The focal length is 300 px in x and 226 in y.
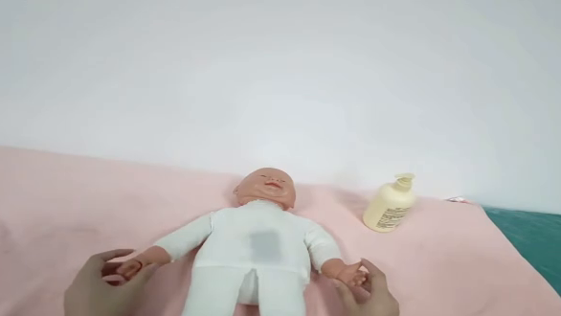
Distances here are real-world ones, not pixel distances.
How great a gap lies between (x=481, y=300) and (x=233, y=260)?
405 millimetres

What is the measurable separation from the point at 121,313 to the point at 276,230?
0.23 meters

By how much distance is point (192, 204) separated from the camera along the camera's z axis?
608 mm

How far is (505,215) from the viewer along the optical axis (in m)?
0.74

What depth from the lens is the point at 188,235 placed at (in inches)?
17.81

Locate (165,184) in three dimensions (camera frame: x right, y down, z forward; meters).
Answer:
(-0.246, 0.077, 0.673)

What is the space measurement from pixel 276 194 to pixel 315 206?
0.14 m

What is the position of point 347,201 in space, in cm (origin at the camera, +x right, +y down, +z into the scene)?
(16.0, 13.8, 70.5)

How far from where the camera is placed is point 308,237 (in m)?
0.49

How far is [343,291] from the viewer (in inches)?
15.13

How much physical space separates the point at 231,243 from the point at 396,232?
35.3 centimetres

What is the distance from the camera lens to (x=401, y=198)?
536mm

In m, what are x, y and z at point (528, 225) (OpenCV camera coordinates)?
(0.632, 0.227, 0.707)

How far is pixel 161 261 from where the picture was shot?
1.345 ft

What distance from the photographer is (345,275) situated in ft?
1.32

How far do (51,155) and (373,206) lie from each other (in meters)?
0.84

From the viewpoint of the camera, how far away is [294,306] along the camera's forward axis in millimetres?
351

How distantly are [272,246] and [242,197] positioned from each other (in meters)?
0.16
